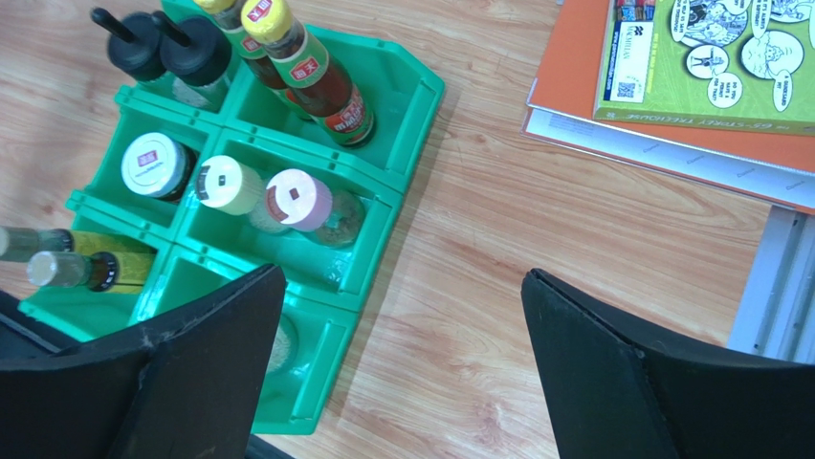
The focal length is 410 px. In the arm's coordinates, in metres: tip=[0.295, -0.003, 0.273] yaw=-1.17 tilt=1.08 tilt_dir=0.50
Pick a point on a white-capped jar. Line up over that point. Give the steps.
White-capped jar: pixel (160, 160)
Spot straight below the gripper: (454, 295)
Offset right in the image ≈ -0.261 m
Offset up in the image ≈ 0.124 m
Image right, in the arm's axes = (cos(yaw), sin(yaw)) = (cos(-1.17), sin(-1.17)) = (0.390, -0.921)
Image up, in the arm's axes = (-sin(yaw), cos(yaw)) = (0.921, 0.390)
Move = offset right · image right + offset up · image up = -0.261 · (0.390, -0.921) + 0.124 · (0.921, 0.390) = (0.012, 0.289) m
New position = tip + move = (0.295, -0.003) + (0.012, 0.289) = (0.307, 0.286) m
Distance to move = √(0.012² + 0.289²) = 0.289 m
Lined up before moving (within 0.02 m)? 0.289 ≥ 0.02, so no
